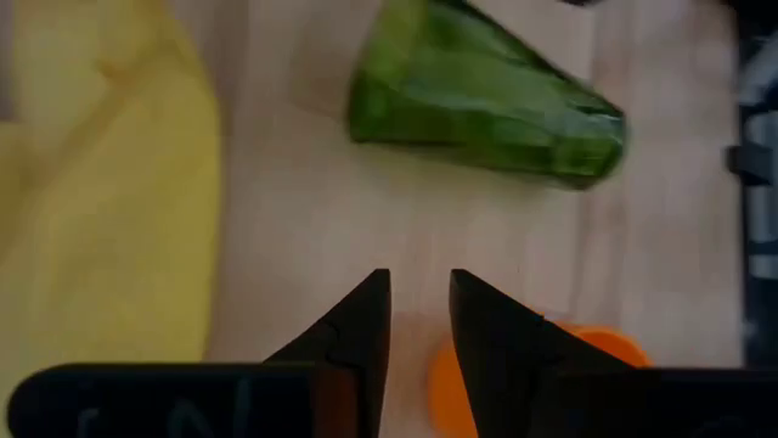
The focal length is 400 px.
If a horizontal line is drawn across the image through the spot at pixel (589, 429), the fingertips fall above it.
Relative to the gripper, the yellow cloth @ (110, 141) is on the left.
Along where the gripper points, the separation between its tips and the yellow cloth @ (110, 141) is 64 millimeters.
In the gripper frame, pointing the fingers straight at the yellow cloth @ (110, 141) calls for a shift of 125 millimeters to the left and 32 millimeters up.
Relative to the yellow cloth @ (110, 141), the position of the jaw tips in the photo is lower.
